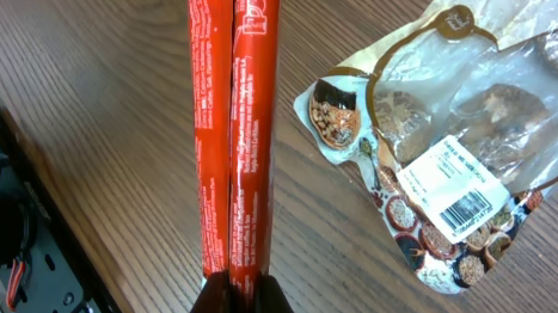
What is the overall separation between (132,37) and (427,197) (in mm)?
281

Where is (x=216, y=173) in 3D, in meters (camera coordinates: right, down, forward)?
(-0.014, 0.004, 0.084)

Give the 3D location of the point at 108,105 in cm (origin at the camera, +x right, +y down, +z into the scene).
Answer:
(-15.7, -4.7, 34.3)

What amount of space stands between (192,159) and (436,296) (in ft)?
0.639

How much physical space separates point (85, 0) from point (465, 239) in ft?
1.270

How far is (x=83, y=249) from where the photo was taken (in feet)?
1.088

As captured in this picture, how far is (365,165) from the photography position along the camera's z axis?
23.7cm

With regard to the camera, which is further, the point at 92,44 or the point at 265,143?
the point at 92,44

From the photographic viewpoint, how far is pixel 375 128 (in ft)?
0.757

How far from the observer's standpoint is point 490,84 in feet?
0.752

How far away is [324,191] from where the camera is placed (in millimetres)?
270

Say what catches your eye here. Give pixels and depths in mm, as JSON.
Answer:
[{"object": "red packet", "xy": [238, 97], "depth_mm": 78}, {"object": "white barcode label", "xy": [464, 197], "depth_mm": 213}, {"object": "bag", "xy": [491, 118], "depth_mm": 221}]

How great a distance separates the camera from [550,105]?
0.216 meters

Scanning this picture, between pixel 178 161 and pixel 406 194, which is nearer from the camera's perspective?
pixel 406 194

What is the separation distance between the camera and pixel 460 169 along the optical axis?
0.217m

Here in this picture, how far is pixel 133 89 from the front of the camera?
0.336 m

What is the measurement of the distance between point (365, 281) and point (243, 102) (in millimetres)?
208

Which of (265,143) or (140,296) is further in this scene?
(140,296)
